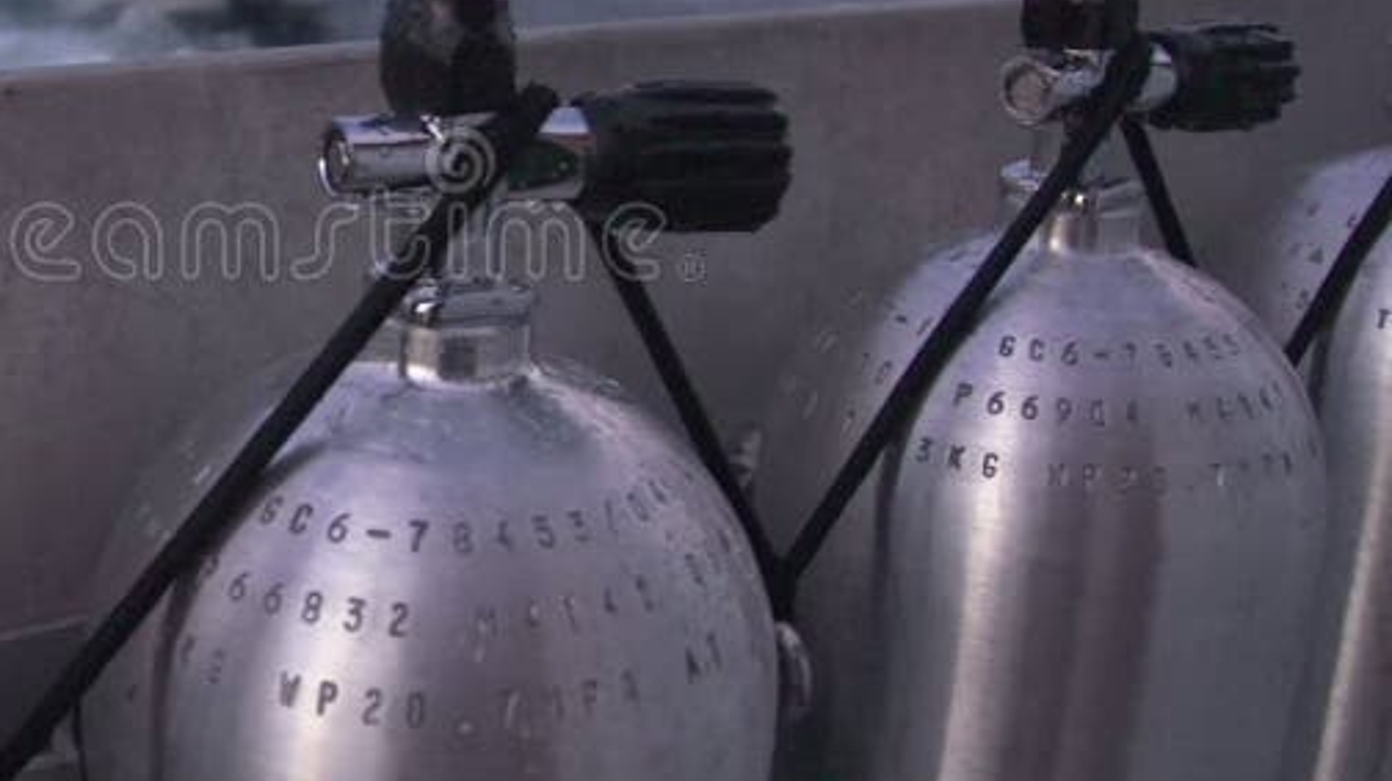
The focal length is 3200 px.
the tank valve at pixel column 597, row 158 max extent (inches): 4.9
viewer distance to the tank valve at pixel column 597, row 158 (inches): 33.3
